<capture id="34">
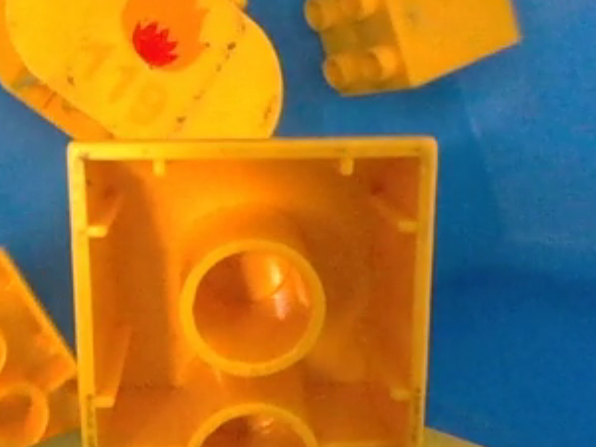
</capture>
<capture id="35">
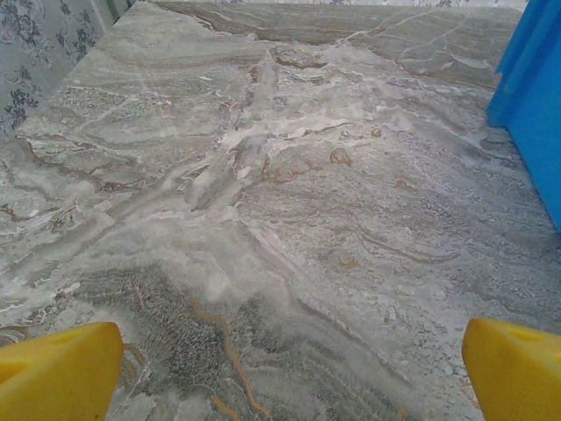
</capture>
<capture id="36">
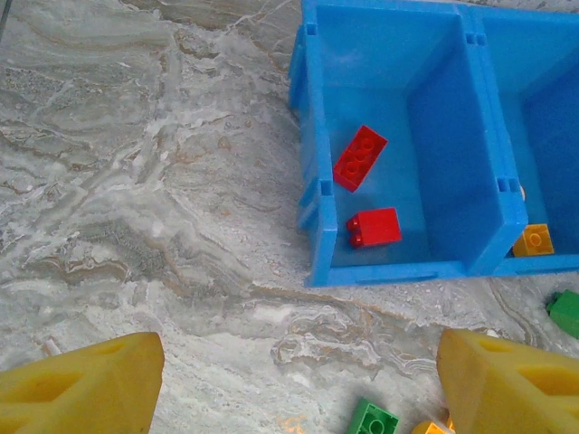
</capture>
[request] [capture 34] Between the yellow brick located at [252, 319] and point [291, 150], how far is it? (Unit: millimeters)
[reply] 18 mm
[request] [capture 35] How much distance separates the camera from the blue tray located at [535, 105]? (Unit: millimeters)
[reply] 189 mm
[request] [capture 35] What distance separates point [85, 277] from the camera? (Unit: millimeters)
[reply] 173 mm
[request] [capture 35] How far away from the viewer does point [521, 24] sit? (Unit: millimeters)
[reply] 182 mm
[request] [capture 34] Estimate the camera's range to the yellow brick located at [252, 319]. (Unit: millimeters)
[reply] 75 mm
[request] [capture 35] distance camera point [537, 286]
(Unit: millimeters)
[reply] 160 mm
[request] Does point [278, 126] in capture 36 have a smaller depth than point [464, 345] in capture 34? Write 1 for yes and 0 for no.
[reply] 0
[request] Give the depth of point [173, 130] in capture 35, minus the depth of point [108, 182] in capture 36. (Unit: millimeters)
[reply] -102 mm
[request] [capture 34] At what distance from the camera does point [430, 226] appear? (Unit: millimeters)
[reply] 68 mm
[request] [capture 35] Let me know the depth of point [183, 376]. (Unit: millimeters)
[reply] 143 mm
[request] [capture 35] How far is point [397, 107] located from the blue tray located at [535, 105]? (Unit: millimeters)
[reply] 82 mm
